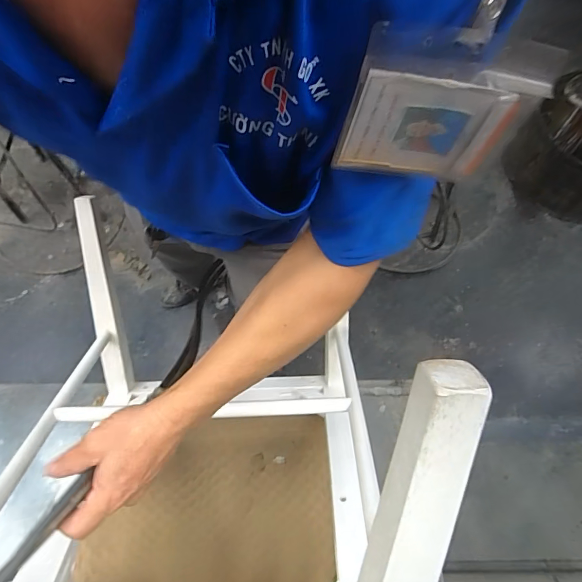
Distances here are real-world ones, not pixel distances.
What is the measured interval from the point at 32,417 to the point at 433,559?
89.3cm

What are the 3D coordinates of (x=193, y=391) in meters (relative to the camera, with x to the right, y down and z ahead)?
(-0.088, 0.090, 0.349)

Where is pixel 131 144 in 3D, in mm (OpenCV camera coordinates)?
(-111, -102, 269)

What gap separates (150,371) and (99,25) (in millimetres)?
1234

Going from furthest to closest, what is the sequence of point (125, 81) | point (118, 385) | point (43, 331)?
point (43, 331) > point (118, 385) > point (125, 81)

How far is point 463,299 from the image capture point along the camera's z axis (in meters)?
1.39

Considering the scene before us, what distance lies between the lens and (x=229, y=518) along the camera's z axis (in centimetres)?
73.3

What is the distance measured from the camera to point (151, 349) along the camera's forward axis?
132.5cm

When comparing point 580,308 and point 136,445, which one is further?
point 580,308

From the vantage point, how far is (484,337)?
1.32 meters

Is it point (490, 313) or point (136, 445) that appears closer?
point (136, 445)

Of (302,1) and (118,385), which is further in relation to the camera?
(118,385)

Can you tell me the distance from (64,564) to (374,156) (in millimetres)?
596

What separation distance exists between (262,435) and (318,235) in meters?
0.60

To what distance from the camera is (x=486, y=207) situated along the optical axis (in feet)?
5.11

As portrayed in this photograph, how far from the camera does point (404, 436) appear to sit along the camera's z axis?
219mm

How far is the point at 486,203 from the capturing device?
5.134 feet

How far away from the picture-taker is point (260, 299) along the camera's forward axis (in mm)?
361

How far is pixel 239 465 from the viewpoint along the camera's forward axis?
0.78 metres

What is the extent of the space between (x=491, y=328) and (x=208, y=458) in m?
1.06

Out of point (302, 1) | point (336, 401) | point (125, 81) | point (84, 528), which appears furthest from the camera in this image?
point (336, 401)

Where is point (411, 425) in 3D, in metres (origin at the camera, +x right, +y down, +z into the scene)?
(0.065, 0.072, 0.208)

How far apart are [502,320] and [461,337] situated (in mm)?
178
